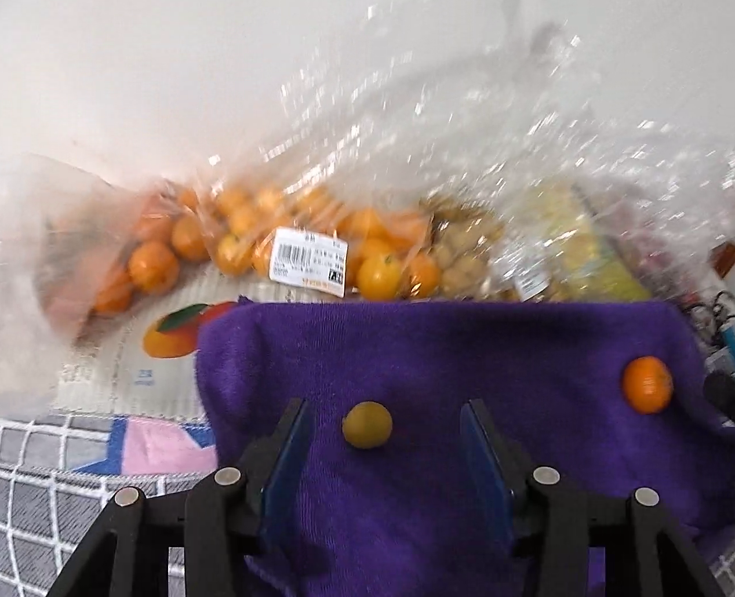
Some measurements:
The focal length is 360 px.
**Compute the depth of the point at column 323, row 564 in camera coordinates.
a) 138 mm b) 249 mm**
a

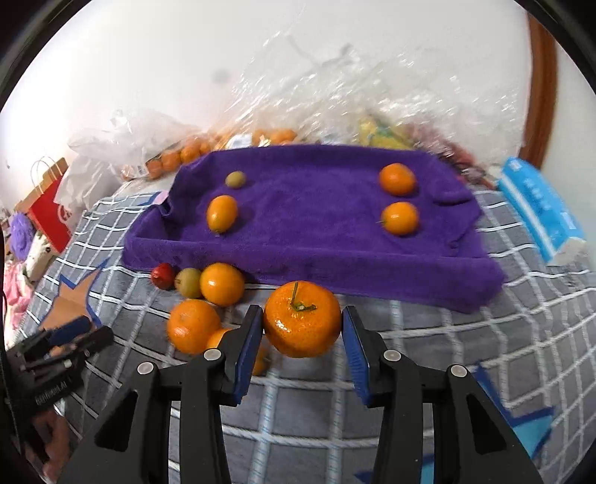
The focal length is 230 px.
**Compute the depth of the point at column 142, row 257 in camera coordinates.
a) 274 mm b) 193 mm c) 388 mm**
b

